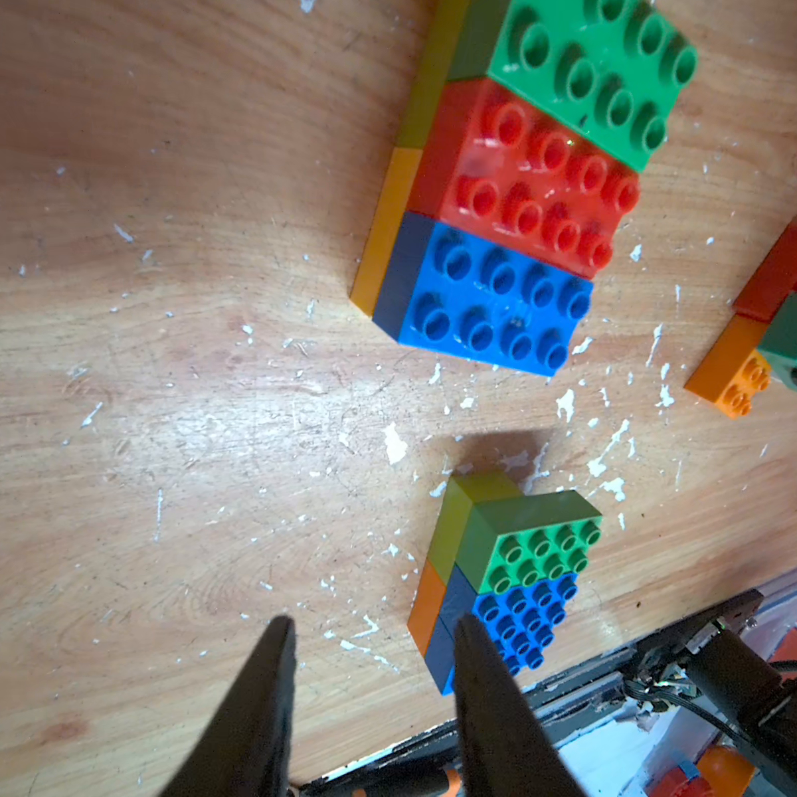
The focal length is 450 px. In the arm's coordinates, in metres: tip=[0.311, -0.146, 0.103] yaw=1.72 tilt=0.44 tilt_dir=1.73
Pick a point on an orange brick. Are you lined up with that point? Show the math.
Orange brick: pixel (732, 374)
Where the gripper would land: (274, 431)
Offset right in the image ≈ 0.250 m
Offset up in the image ≈ -0.019 m (as if seen from straight overhead; perspective puts the point's pixel above the landing spot)
Image right, in the arm's axes = (cos(yaw), sin(yaw)) = (cos(1.72), sin(1.72)) = (-0.149, 0.989)
Image up, in the arm's axes = (-sin(yaw), cos(yaw)) = (-0.989, -0.149)
Move = offset right × image right + offset up × image up = 0.250 × (-0.149, 0.989) + (-0.019) × (-0.989, -0.149) = (-0.018, 0.250) m
Goal = tip + move = (0.311, -0.146) + (-0.018, 0.250) = (0.293, 0.104) m
Length of the move = √((-0.018)² + 0.250²) = 0.251 m
Lined up (within 0.02 m)? 0.251 ≥ 0.02, so no
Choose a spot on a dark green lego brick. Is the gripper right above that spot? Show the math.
Dark green lego brick: pixel (529, 538)
Where the gripper would land: (274, 431)
Offset right in the image ≈ 0.095 m
Offset up in the image ≈ -0.054 m
Image right, in the arm's axes = (cos(yaw), sin(yaw)) = (cos(1.72), sin(1.72)) = (-0.149, 0.989)
Image up, in the arm's axes = (-sin(yaw), cos(yaw)) = (-0.989, -0.149)
Move = offset right × image right + offset up × image up = 0.095 × (-0.149, 0.989) + (-0.054) × (-0.989, -0.149) = (0.039, 0.102) m
Goal = tip + move = (0.311, -0.146) + (0.039, 0.102) = (0.350, -0.044) m
Length of the move = √(0.039² + 0.102²) = 0.109 m
Lined up (within 0.02 m)? 0.109 ≥ 0.02, so no
